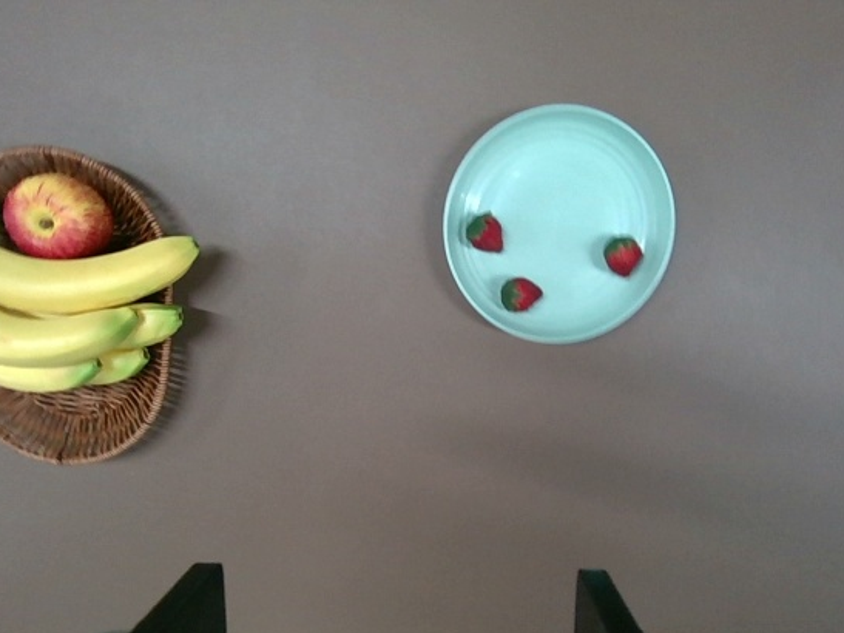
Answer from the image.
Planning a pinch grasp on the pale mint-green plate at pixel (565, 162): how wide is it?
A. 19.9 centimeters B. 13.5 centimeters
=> A
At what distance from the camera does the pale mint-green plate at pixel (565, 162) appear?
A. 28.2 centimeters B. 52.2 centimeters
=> B
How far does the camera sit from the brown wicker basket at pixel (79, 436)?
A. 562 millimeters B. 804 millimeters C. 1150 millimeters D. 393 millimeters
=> A
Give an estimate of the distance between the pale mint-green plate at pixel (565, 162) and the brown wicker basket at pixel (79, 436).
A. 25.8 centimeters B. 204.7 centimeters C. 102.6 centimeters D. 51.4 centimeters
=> D
